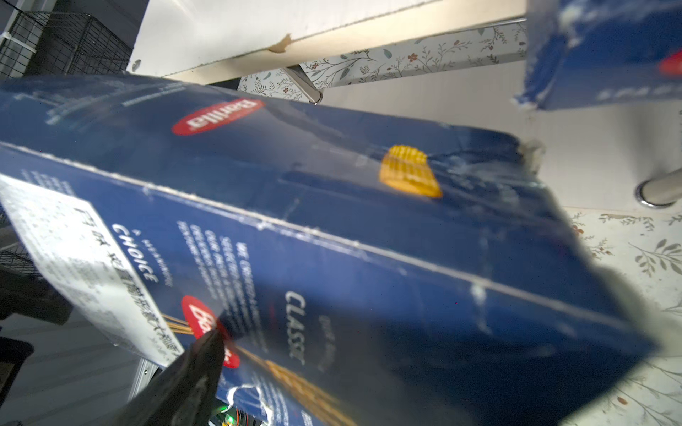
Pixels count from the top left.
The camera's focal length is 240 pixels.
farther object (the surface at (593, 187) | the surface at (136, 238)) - the surface at (593, 187)
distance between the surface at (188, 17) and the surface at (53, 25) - 45.2 cm
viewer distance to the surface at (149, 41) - 21.8 cm
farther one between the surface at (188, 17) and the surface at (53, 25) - the surface at (53, 25)
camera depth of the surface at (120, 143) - 6.3 cm
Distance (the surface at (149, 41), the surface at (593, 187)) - 49.3 cm
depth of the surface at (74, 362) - 52.2 cm
